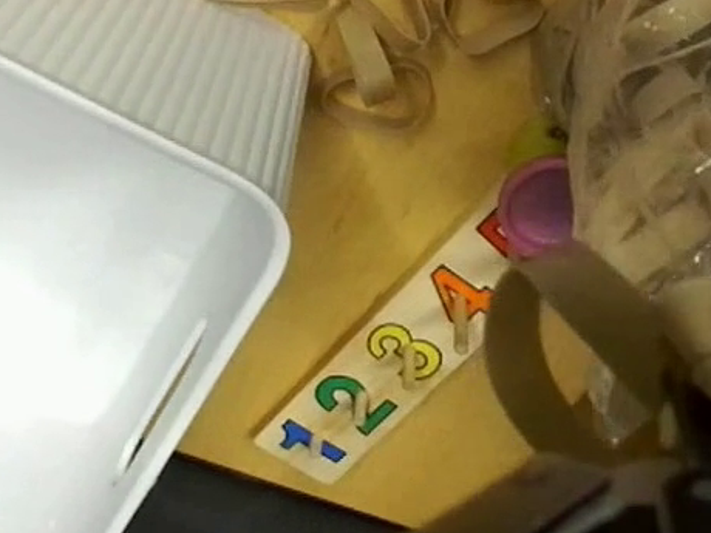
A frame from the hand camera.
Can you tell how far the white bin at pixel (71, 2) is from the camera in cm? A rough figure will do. 42 centimeters
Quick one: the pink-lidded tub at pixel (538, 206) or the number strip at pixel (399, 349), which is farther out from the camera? the number strip
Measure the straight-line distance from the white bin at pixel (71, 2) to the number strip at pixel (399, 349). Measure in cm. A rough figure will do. 25 centimeters
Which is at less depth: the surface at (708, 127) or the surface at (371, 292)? the surface at (708, 127)
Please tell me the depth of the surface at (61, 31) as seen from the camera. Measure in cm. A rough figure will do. 40 centimeters
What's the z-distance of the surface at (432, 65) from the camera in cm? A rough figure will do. 51 centimeters
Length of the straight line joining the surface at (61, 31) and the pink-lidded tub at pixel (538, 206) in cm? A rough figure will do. 20 centimeters
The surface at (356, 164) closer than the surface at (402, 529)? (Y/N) Y
